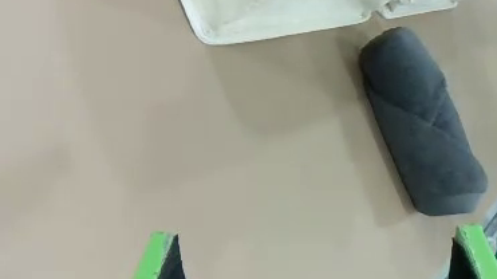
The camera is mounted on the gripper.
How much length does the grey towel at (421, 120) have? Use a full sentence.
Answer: The estimate for the length of the grey towel at (421, 120) is 21.5 centimetres.
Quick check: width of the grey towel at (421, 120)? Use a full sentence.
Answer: The real-world width of the grey towel at (421, 120) is close to 8.9 centimetres.
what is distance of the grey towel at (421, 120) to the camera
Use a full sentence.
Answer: The grey towel at (421, 120) has a depth from the camera of 51.3 centimetres.
